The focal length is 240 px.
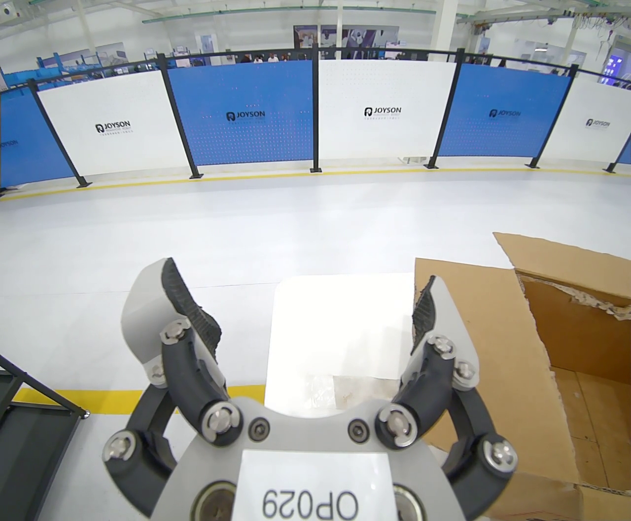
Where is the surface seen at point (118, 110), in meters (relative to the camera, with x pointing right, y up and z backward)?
(-1.935, 1.610, -2.270)

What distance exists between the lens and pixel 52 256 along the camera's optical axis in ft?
5.431

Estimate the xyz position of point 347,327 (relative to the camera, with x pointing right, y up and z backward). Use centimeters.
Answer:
(7.3, -10.8, -41.8)

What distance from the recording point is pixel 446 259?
1.551 m

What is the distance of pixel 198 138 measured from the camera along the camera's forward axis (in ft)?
8.260

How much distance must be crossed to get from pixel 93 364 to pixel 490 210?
3.024 metres

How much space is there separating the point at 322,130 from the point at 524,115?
2.399 meters

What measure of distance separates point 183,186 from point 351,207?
5.963 ft

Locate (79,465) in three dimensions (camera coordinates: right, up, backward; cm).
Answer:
(-81.8, -71.2, -74.2)

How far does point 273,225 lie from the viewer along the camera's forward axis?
1.872 metres

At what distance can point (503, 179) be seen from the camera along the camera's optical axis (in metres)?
2.647

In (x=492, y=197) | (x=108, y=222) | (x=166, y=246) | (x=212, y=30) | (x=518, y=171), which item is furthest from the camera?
(x=212, y=30)

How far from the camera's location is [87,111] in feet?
7.332

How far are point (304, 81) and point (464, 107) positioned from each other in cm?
177.3

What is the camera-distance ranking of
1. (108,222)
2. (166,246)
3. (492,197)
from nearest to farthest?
(166,246) → (108,222) → (492,197)

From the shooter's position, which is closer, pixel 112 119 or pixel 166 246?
pixel 166 246

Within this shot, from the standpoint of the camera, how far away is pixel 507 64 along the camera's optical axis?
89.08 inches

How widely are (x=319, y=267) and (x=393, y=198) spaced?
48.78 inches

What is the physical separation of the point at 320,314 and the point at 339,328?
0.148ft

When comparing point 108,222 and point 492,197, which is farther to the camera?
point 492,197

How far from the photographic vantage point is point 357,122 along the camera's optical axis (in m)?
2.528

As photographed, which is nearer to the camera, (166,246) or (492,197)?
(166,246)

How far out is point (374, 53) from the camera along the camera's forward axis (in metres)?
2.358
